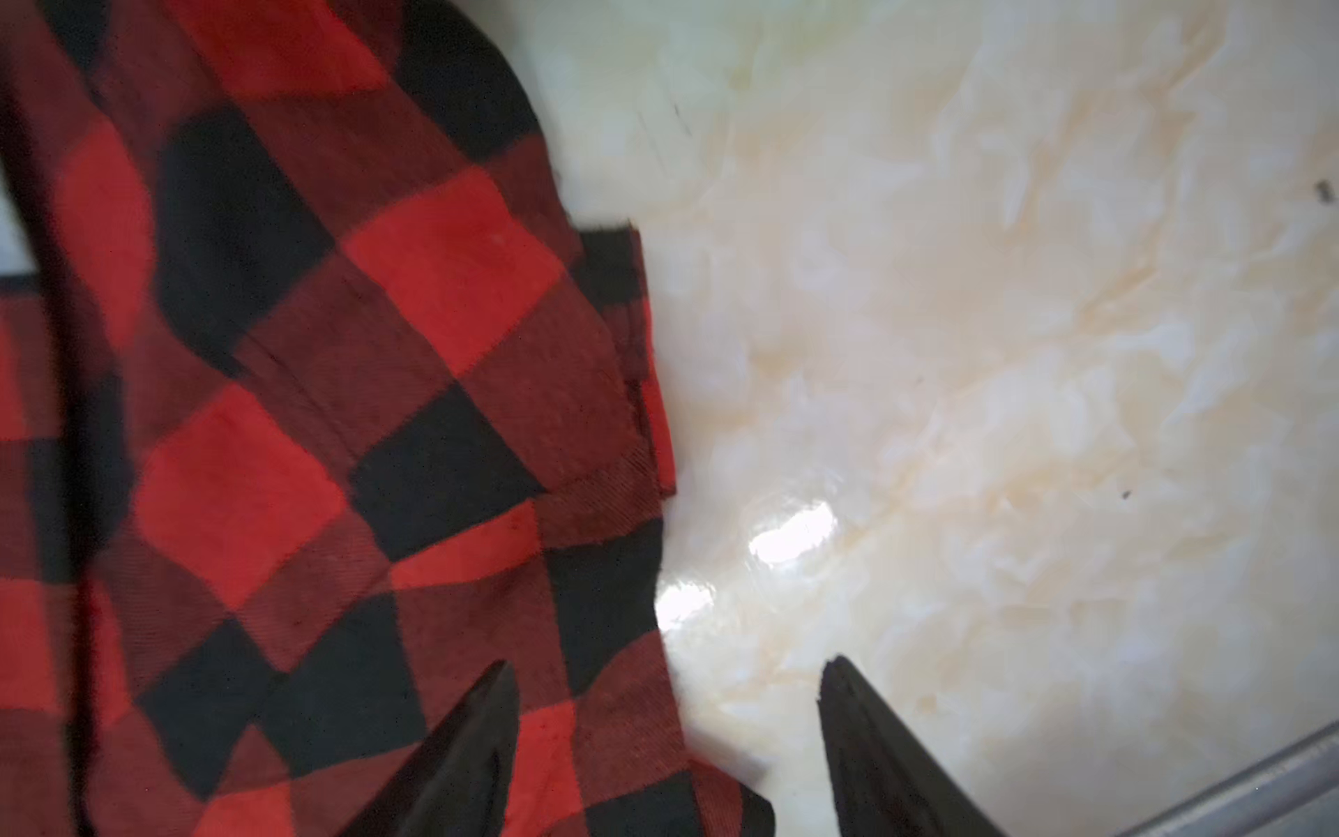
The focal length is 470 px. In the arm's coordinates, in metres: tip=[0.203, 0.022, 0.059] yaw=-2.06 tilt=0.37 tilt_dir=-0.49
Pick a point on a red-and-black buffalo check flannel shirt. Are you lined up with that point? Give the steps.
Red-and-black buffalo check flannel shirt: at (337, 469)
Going straight down, the gripper lands at: (660, 585)
Offset right in the picture ≈ -0.081 m
Offset up in the picture ≈ 0.037 m
Picture right, in the arm's axes = (cos(yaw), sin(yaw)) = (cos(-2.06), sin(-2.06)) = (-0.470, -0.883)
Picture up, in the arm's axes = (-sin(yaw), cos(yaw)) = (0.883, -0.470)
Move = offset right · picture right + offset up · picture up = -0.081 · (-0.470, -0.883) + 0.037 · (0.883, -0.470) = (0.071, 0.054) m
New position = tip + move = (0.203, 0.022) + (0.071, 0.054) = (0.274, 0.076) m
Distance to move = √(0.071² + 0.054²) = 0.089 m
Lined up (within 0.02 m)? 0.089 ≥ 0.02, so no
